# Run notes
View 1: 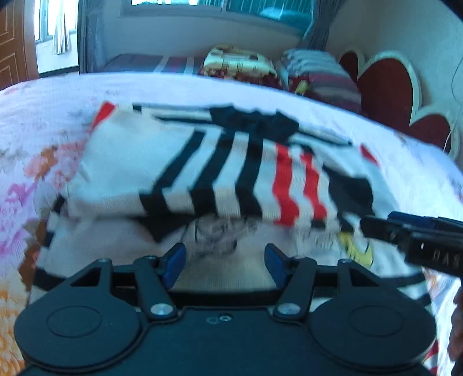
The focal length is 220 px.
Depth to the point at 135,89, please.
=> about 36.9 centimeters
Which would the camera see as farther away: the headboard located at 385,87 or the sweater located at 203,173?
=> the headboard
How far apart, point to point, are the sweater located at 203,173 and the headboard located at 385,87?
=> about 166.7 centimeters
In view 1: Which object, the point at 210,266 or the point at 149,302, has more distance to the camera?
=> the point at 210,266
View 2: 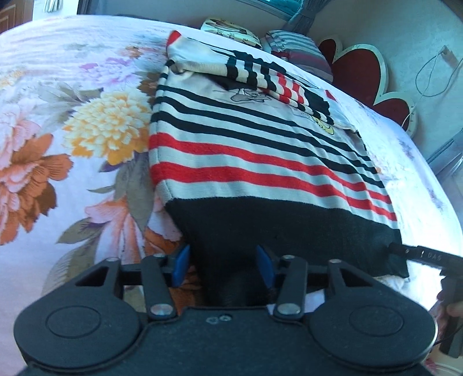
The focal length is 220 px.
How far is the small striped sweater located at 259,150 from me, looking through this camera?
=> about 25.4 centimeters
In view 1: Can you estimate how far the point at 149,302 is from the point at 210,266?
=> about 10.9 centimeters
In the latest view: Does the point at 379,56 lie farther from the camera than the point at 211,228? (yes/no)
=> yes
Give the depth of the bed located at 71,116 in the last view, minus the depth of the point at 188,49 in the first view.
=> -129.8 centimeters
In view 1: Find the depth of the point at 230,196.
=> about 18.6 centimeters
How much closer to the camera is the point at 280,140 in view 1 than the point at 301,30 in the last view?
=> 126.5 centimeters
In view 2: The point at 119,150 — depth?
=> about 17.7 centimeters
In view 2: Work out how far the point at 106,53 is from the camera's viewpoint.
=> about 27.6 centimeters
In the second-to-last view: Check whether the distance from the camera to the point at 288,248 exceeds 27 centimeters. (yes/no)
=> no
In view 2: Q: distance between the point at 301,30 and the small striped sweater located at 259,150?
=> about 220.6 centimeters
